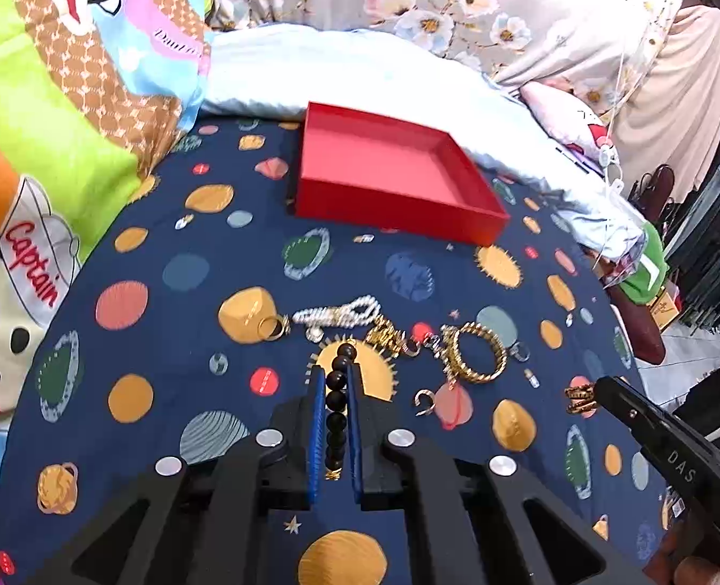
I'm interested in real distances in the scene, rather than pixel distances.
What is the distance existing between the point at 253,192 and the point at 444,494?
0.35 m

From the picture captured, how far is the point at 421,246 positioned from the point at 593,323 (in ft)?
0.89

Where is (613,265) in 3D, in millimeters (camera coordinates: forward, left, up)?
(714, -705, 70)

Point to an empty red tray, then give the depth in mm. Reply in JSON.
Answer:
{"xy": [382, 176], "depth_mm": 424}

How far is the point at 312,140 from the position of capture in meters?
0.44

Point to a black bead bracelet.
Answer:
(337, 396)

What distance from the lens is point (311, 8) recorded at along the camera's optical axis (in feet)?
2.78

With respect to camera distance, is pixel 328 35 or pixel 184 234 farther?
pixel 328 35

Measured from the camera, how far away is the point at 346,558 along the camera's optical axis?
0.15 meters

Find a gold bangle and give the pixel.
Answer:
(479,353)

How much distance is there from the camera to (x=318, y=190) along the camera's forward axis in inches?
11.88

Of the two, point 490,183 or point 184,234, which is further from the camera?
point 490,183

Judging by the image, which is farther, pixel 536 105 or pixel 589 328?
pixel 536 105

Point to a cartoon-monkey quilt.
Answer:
(14,154)

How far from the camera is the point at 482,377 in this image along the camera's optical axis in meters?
0.26

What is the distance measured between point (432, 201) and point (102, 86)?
0.41 meters

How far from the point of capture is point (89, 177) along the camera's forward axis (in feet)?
0.70

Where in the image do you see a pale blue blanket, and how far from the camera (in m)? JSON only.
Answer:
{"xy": [388, 74], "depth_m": 0.734}

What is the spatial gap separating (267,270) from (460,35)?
1251mm

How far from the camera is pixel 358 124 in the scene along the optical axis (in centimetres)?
47.2

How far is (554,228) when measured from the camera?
503 millimetres

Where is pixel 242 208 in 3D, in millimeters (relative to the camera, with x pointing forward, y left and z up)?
(315, 119, 86)
